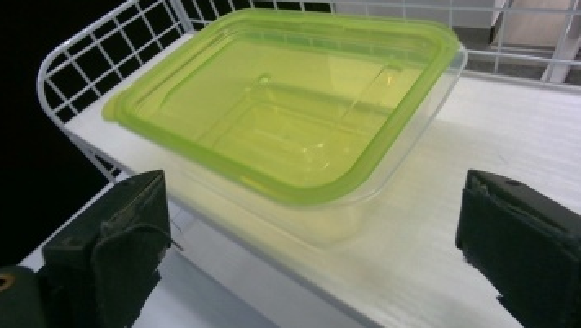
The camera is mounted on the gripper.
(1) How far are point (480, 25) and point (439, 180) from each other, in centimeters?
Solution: Looks like 171.3 centimeters.
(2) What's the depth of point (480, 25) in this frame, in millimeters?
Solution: I'd say 1566 millimeters.
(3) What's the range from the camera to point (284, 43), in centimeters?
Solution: 20.7 centimeters.
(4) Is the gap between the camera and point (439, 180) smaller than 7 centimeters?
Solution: no
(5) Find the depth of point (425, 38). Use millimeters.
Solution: Maybe 156 millimeters.
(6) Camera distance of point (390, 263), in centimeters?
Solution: Roughly 14.1 centimeters.
